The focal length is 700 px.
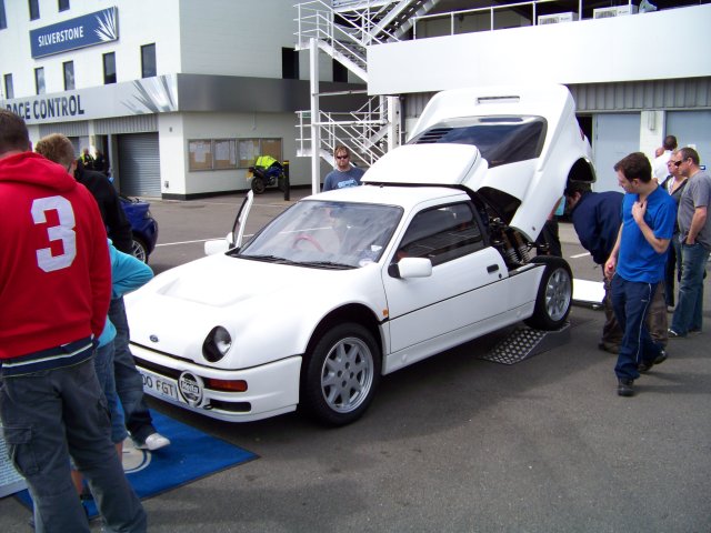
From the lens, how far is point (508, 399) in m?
5.20

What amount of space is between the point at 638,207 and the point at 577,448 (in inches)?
73.5

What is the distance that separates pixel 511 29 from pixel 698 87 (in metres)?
4.15

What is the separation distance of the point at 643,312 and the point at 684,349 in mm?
1602

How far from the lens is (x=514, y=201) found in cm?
648

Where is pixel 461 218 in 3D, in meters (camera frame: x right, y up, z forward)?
(0.89, 0.40, 5.88)

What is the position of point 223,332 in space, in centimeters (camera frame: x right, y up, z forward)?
(-82, -41, 435)

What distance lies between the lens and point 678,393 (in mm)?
5301

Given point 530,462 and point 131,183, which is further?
point 131,183

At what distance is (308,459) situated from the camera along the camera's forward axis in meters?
4.25

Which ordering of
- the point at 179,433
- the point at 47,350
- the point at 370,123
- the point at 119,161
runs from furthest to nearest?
the point at 119,161 → the point at 370,123 → the point at 179,433 → the point at 47,350

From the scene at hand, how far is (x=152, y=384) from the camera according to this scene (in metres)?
4.57

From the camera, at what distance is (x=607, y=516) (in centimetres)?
352

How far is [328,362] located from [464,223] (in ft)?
6.48

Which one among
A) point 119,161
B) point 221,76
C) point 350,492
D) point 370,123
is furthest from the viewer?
point 119,161

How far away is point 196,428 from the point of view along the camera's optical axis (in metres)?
4.72

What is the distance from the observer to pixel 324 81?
27.7 meters

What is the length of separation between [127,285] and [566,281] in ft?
15.1

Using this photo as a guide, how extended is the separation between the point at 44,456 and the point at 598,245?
194 inches

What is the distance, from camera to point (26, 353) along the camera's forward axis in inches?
100

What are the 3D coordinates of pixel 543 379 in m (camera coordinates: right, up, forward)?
(1.51, -0.90, 5.63)

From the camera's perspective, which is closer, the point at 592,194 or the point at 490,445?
the point at 490,445
